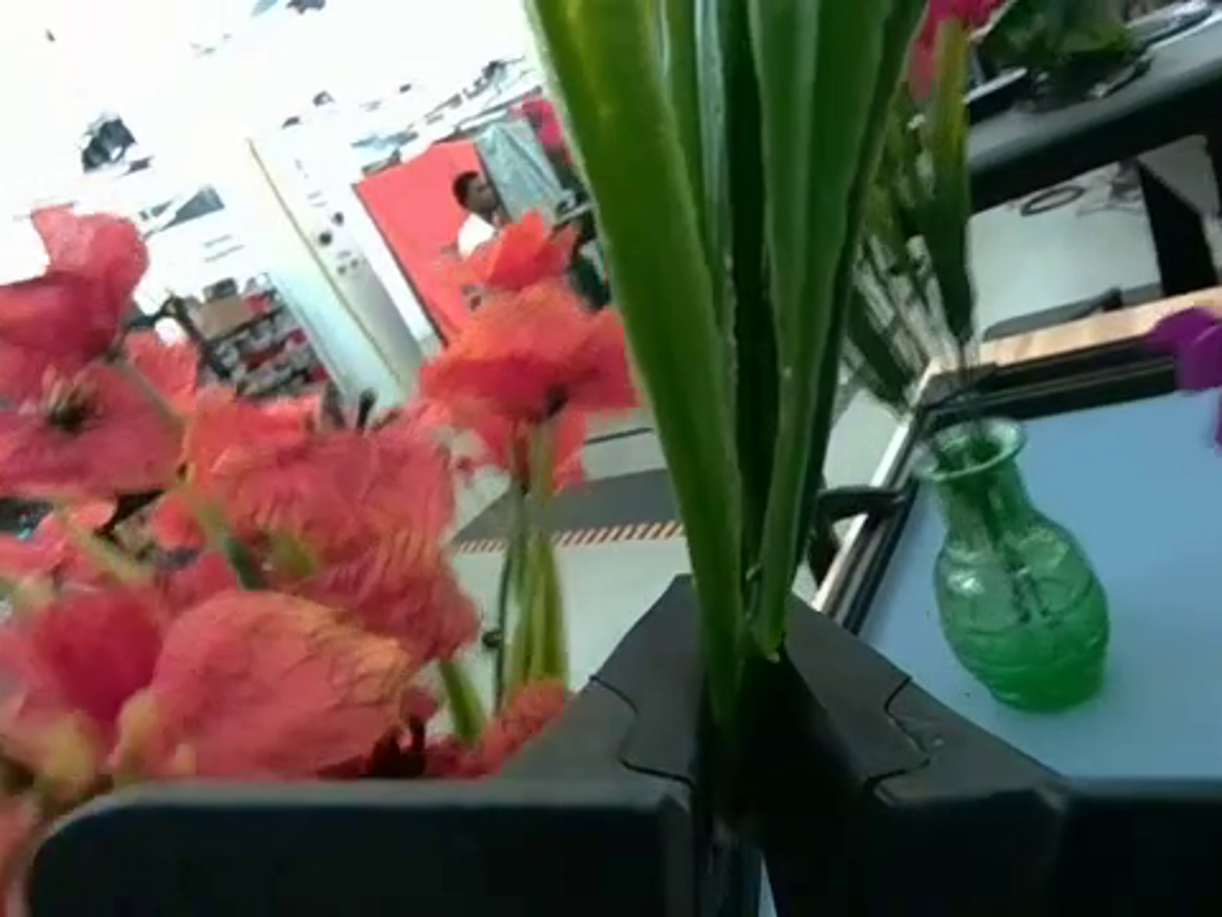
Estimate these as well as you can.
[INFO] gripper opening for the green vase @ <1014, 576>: 6.8 centimetres
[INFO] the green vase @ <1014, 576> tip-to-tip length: 13.9 centimetres
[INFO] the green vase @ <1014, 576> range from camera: 36.6 centimetres
